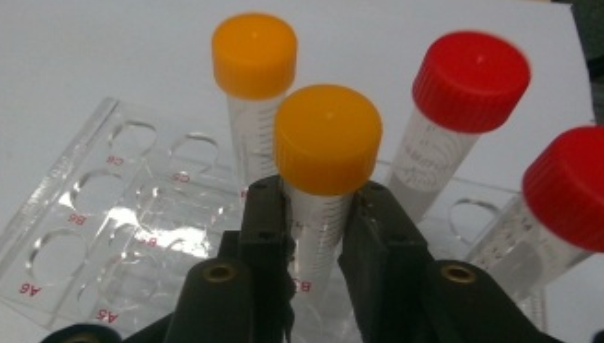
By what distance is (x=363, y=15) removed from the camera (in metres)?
0.312

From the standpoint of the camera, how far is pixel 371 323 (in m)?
0.079

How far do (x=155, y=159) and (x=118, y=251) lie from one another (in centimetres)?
3.5

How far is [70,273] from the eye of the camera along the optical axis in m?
0.112

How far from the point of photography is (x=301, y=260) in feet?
0.316

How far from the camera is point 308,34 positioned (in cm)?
29.5

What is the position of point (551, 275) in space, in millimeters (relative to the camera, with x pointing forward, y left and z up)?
(87, -52, -22)

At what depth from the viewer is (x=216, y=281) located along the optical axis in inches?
2.61

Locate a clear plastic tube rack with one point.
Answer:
(70, 246)

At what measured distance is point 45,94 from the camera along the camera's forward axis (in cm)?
24.8

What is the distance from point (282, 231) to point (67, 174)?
0.297ft

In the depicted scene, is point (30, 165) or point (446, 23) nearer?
point (30, 165)

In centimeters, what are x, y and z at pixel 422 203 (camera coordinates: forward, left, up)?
(9.6, -2.8, -0.8)

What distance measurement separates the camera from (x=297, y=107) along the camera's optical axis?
0.212ft

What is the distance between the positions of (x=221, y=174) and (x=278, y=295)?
0.068 m

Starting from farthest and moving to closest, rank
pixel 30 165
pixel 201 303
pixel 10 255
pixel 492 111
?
pixel 30 165, pixel 10 255, pixel 492 111, pixel 201 303

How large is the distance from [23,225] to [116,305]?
3.9cm

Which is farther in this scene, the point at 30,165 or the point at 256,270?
the point at 30,165
